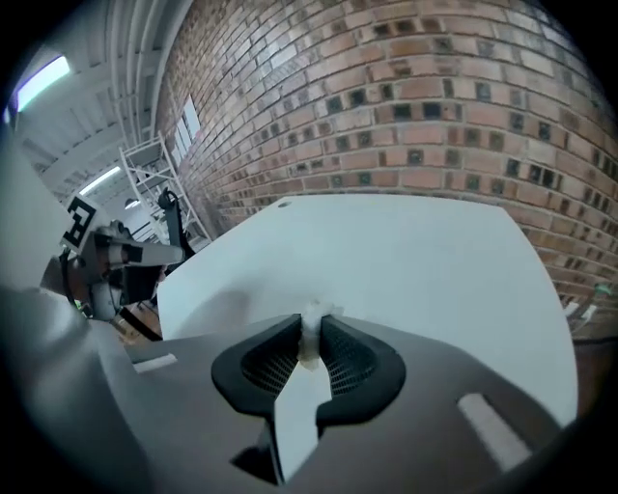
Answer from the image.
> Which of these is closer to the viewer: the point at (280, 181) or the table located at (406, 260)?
The table located at (406, 260) is nearer.
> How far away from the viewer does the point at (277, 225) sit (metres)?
Maybe 0.405 m.
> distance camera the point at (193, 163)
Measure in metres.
Estimated at 1.057 m.
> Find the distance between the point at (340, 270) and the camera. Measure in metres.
It's 0.210 m away.
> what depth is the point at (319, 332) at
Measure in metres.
I'd say 0.098 m.
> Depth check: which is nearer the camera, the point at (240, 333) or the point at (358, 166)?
The point at (240, 333) is closer to the camera.
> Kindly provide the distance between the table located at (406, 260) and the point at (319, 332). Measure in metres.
Best guess: 0.168 m.
